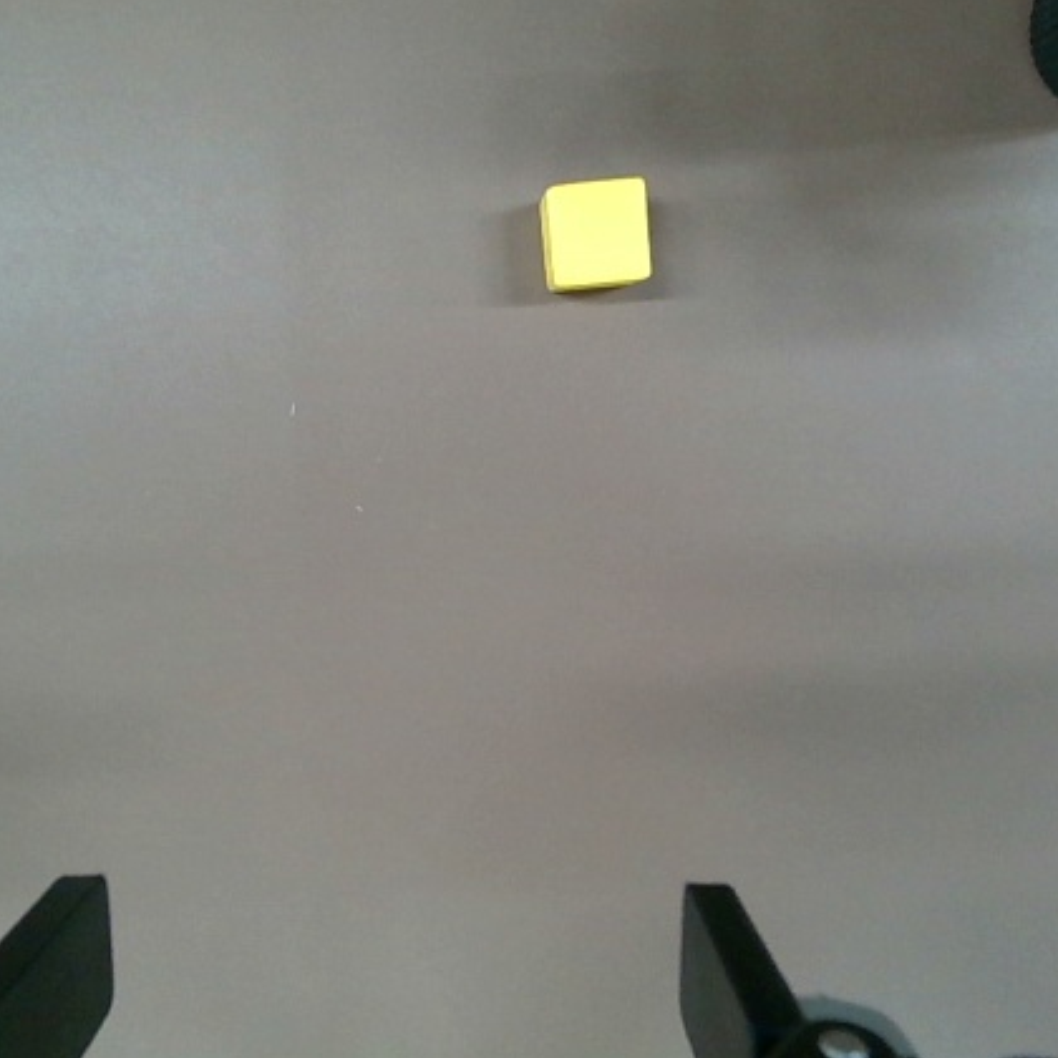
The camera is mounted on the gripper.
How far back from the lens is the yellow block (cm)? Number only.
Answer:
48.3
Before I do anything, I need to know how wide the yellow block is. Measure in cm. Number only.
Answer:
5.5
